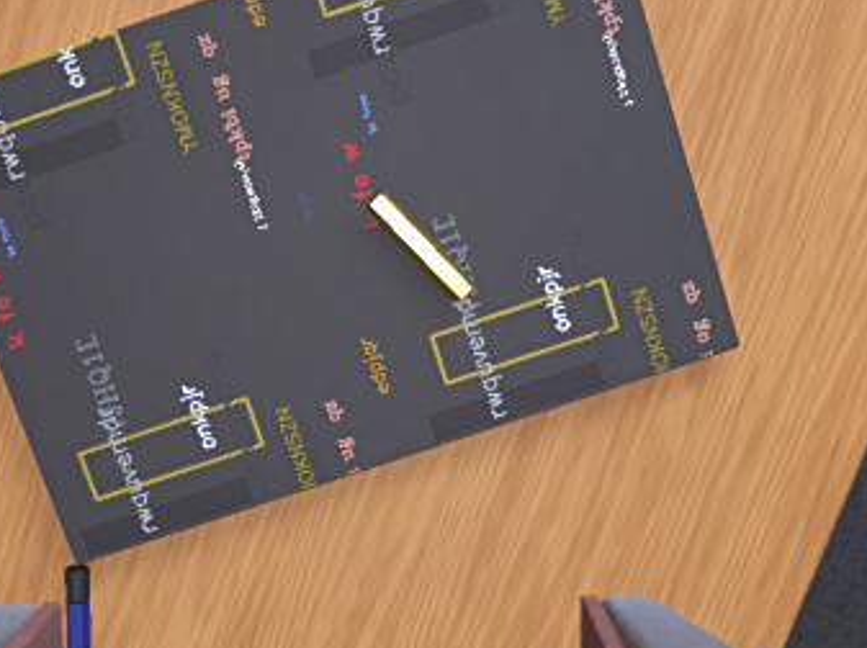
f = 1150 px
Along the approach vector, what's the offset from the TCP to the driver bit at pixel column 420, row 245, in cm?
Measured along the approach axis, the fingertips are short of the driver bit at pixel column 420, row 245 by 24.2 cm.

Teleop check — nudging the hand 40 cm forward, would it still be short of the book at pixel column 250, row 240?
no

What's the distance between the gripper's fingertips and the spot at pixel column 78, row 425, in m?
The spot at pixel column 78, row 425 is located 0.265 m from the end effector's fingertips.

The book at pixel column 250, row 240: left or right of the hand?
Relative to my fingers, the book at pixel column 250, row 240 is on my left.

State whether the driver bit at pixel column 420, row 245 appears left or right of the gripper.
Measured against the claw, the driver bit at pixel column 420, row 245 lies right.

